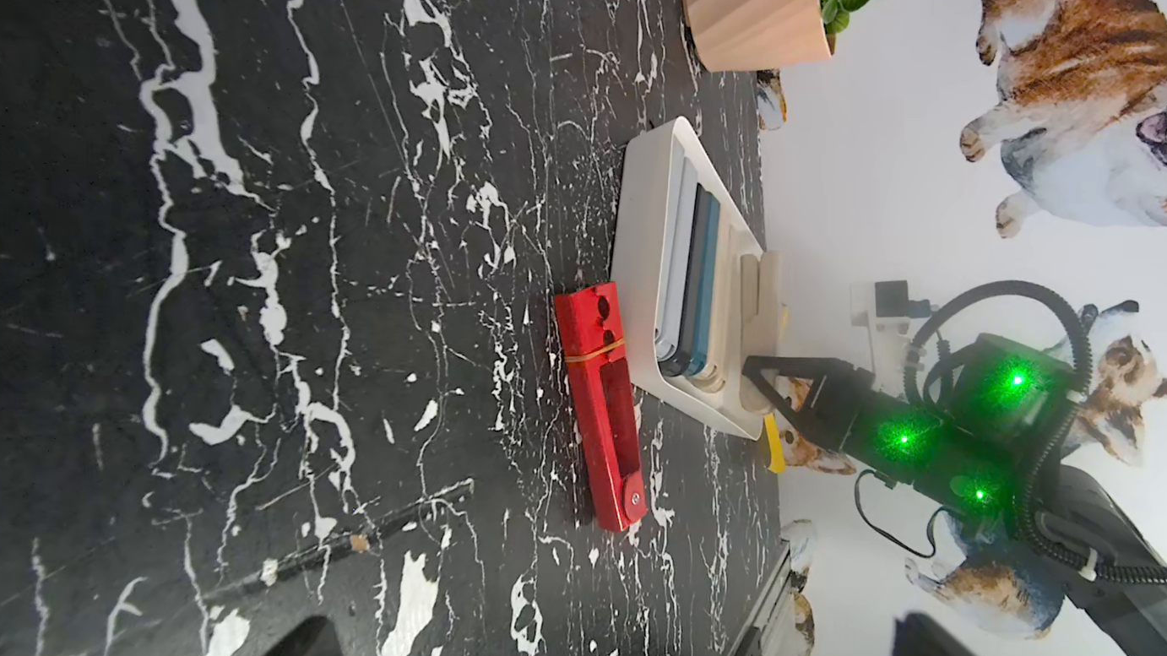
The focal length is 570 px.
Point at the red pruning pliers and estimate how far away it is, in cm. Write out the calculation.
Pixel: (604, 409)
Endpoints: (584, 288), (622, 531)
Size in the image = √((622 − 584)² + (531 − 288)²) = 246 px
Physical size ≈ 14.0 cm
Distance from the camera = focal length × physical size ÷ size in the image = 570 × 14.0 ÷ 246 = 32.4 cm
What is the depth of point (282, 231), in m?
0.19
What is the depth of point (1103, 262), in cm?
65.8
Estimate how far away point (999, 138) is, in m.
0.69
